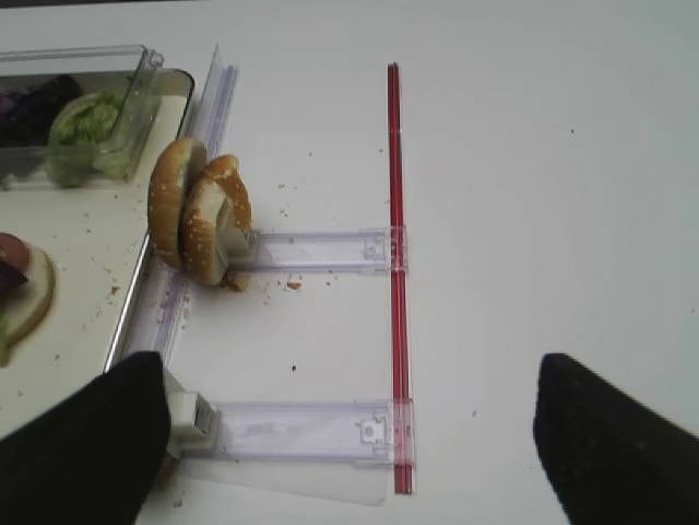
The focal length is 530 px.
<question>Point (404,39) or point (14,178): which one is nearer the camera? Reply in plain English.</question>
<answer>Point (404,39) and point (14,178) differ in depth, and the closer of them is point (14,178).</answer>
<question>Point (166,318) is how far from the camera? Reply in plain English.</question>
<answer>From where the picture was taken, point (166,318) is about 38.3 cm away.</answer>
<question>How far off is point (638,233) from whoever took this picture? Reply in plain English.</question>
<answer>Point (638,233) has a depth from the camera of 40.4 cm.</answer>
<question>what depth is point (118,249) at
Reply in plain English.</question>
<answer>From the lens, point (118,249) is about 41.9 cm away.</answer>
<question>Tell me the distance from the camera to point (123,249). Reply in plain English.</question>
<answer>Point (123,249) has a depth from the camera of 41.9 cm.</answer>
